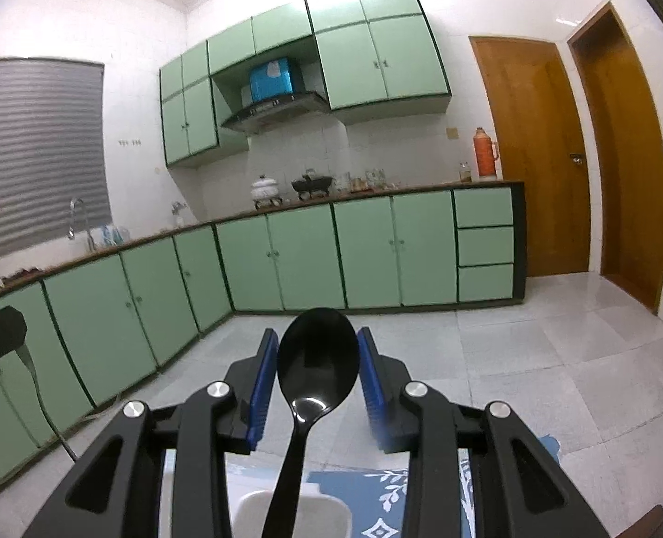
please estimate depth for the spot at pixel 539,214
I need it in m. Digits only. 1.81
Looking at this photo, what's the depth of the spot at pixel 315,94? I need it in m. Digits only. 1.63
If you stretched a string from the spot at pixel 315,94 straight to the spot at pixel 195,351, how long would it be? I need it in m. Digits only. 1.88
